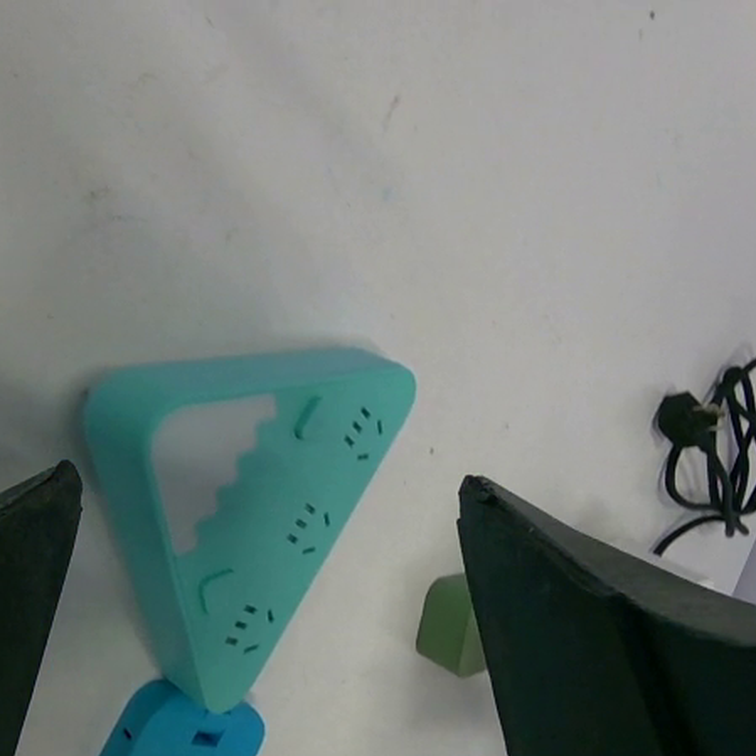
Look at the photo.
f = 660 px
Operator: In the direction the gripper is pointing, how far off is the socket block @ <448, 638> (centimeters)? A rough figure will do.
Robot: ~5cm.
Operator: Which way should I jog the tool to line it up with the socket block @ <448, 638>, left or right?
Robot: Right.
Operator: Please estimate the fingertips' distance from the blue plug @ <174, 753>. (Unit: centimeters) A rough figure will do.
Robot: ~16cm.
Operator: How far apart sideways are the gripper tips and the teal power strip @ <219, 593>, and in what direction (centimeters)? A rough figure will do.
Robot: Left 2cm.
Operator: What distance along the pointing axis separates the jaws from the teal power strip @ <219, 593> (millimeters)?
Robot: ~11mm.
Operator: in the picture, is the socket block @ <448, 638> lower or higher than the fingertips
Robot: Lower.
